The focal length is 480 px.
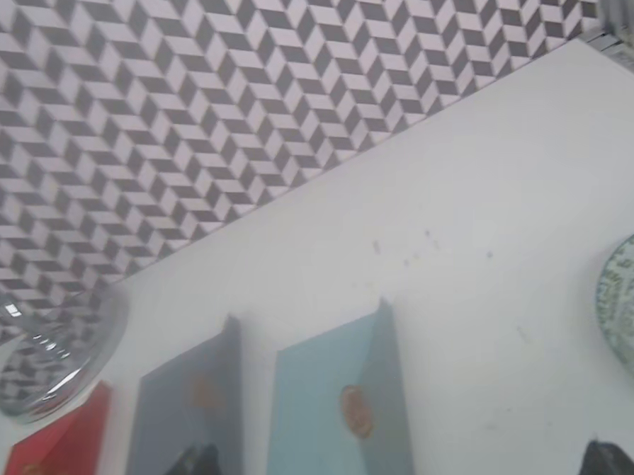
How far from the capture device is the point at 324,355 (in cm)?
40.1

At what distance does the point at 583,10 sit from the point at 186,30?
1.512 ft

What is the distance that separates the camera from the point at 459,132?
1.652ft

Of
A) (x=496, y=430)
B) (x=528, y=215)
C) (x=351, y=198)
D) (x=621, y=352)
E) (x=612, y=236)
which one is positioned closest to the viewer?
(x=621, y=352)

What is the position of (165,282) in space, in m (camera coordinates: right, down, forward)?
(-0.174, 0.048, 0.597)

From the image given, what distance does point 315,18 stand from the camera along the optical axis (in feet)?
1.672

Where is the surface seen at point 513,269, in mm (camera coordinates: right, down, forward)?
(156, 23, 358)

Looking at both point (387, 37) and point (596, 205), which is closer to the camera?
point (596, 205)

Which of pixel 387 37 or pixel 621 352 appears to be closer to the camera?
pixel 621 352

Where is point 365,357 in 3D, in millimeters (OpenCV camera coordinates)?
(42, 87, 379)

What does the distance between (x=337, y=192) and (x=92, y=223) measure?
0.314 meters

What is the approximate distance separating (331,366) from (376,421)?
2.50 inches

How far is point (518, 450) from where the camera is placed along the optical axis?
0.281 meters

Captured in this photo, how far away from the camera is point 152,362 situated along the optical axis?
1.678 ft

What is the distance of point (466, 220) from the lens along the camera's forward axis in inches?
16.36

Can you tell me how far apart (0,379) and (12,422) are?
57mm

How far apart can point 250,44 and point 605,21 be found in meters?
0.424

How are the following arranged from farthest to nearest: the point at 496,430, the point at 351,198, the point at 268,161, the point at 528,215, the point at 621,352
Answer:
the point at 268,161 → the point at 351,198 → the point at 528,215 → the point at 496,430 → the point at 621,352

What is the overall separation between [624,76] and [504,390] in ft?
1.075

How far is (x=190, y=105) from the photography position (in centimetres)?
55.7

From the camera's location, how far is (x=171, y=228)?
0.646m

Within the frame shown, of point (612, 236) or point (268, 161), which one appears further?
point (268, 161)

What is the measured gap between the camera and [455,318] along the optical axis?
35.8 centimetres
